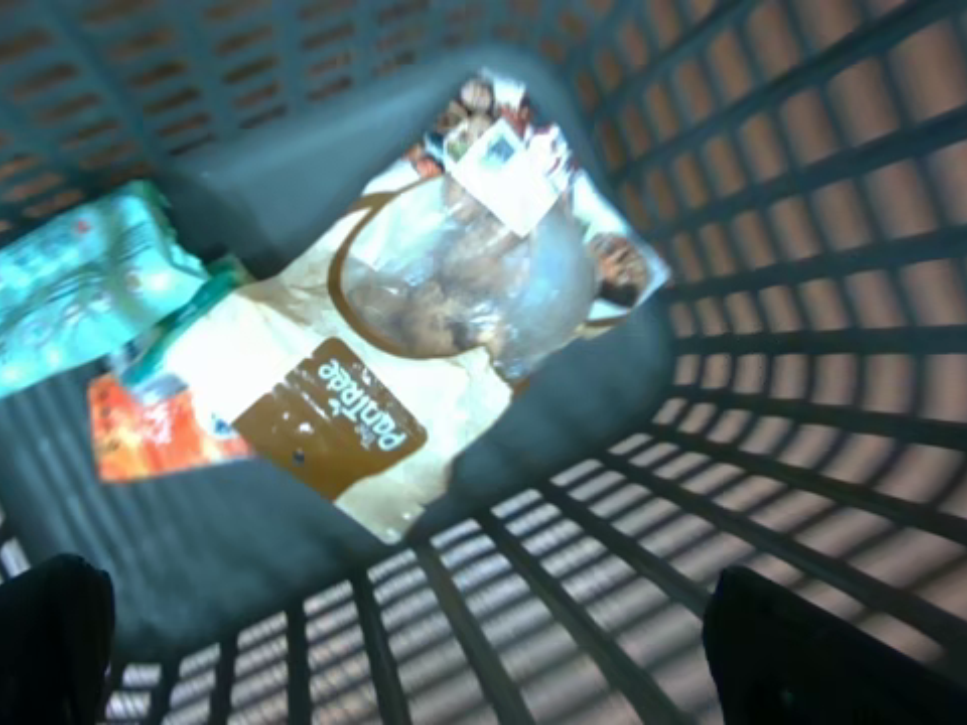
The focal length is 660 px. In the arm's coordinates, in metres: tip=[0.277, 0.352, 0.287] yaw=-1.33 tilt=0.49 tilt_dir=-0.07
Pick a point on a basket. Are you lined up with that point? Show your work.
Basket: pixel (792, 431)
Spot straight below the gripper: (326, 437)
Offset right in the picture ≈ 0.194 m
Offset up in the picture ≈ 0.007 m
Picture right, in the arm's axes = (cos(yaw), sin(yaw)) = (cos(-1.33), sin(-1.33)) = (0.238, -0.971)
Picture up, in the arm's axes = (-sin(yaw), cos(yaw)) = (0.971, 0.238)
Move = offset right * picture right + offset up * picture up = 0.194 * (0.238, -0.971) + 0.007 * (0.971, 0.238) = (0.053, -0.187) m
New position = tip + move = (0.277, 0.352) + (0.053, -0.187) = (0.330, 0.165) m
Distance to move = sqrt(0.053^2 + (-0.187)^2) = 0.194 m
Lined up (within 0.02 m)? 0.194 >= 0.02, so no
